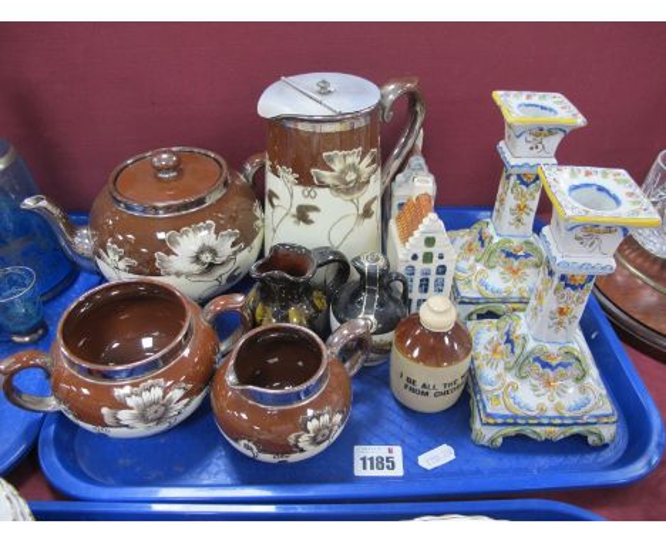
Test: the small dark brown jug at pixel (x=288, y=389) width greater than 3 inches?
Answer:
yes
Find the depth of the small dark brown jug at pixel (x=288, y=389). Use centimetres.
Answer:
62.9 centimetres
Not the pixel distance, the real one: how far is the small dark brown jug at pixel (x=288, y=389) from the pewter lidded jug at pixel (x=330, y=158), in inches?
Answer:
7.4 inches
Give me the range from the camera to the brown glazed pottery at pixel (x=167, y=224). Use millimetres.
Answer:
713 millimetres
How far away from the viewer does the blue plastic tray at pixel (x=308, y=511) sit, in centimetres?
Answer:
65.4 centimetres
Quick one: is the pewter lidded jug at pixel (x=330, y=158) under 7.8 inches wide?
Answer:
yes
